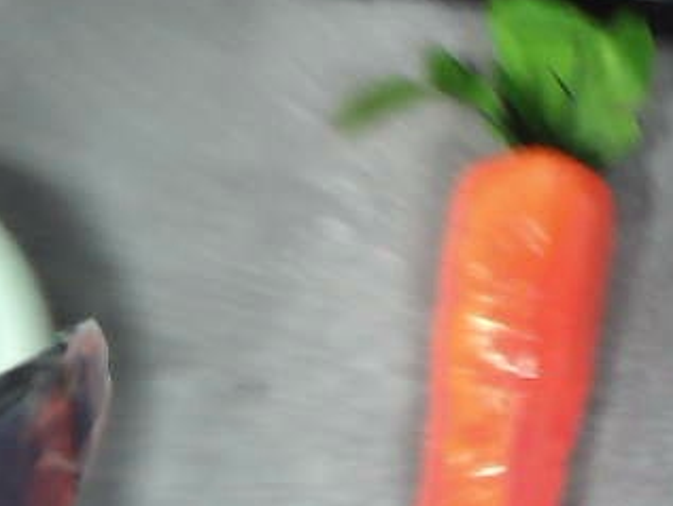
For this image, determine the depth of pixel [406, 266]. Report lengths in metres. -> 0.262
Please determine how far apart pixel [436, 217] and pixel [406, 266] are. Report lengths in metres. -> 0.016
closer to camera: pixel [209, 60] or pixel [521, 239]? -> pixel [521, 239]
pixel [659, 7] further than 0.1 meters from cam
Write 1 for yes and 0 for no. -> 1
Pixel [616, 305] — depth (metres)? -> 0.240
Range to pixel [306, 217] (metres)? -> 0.275
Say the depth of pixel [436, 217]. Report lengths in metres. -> 0.263
